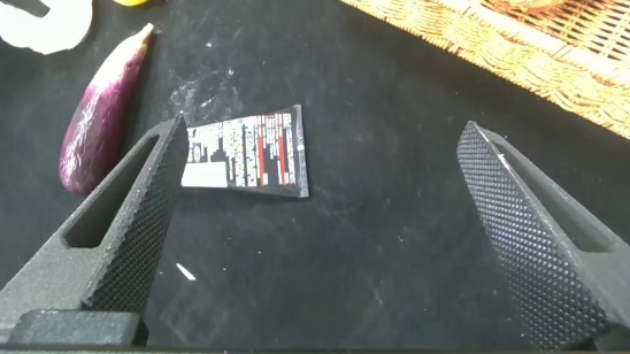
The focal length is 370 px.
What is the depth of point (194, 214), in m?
0.325
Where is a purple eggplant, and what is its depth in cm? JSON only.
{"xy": [94, 135], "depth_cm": 33.0}
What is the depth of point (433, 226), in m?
0.266
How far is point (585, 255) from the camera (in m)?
0.076
